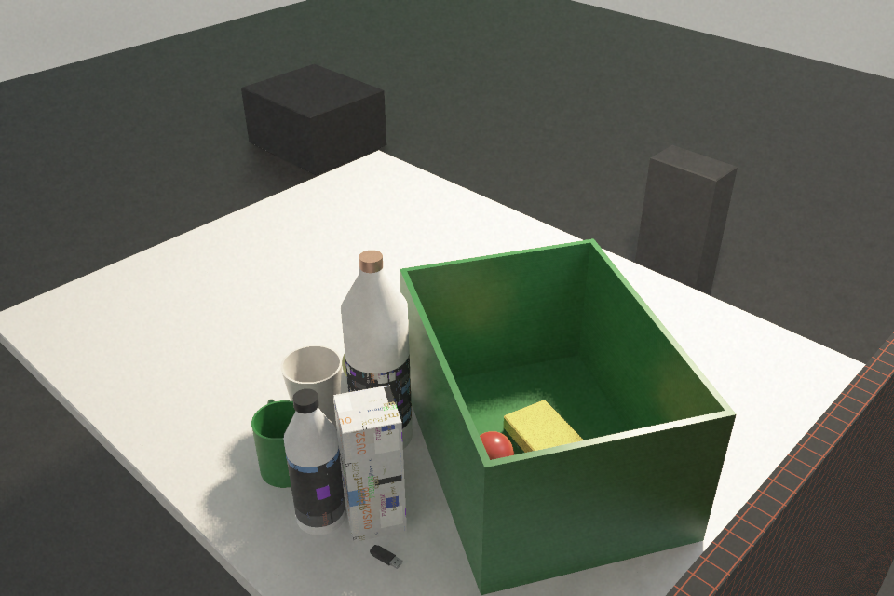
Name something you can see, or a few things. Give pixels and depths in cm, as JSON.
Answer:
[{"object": "bottle", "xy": [314, 467], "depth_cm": 102.8}]

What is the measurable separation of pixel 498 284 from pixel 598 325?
167 millimetres

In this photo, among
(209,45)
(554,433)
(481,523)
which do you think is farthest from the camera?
(209,45)

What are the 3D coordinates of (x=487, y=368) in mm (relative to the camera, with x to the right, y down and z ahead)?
(65, 112, 1355)

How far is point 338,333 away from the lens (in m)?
1.450

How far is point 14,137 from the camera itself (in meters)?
4.268

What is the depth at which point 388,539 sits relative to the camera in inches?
43.04

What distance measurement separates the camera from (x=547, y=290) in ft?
4.259

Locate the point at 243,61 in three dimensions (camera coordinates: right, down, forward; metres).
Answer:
(-1.236, -1.434, 5.148)

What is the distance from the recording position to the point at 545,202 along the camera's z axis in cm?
369.0

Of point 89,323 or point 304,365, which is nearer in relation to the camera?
point 304,365

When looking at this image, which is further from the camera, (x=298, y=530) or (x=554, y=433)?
(x=554, y=433)

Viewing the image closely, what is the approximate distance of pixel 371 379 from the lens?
113.1cm

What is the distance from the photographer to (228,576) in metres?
2.118

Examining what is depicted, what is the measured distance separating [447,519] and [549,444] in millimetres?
180

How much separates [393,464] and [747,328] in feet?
2.422

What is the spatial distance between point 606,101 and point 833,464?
422.4 cm

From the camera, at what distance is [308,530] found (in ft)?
3.602
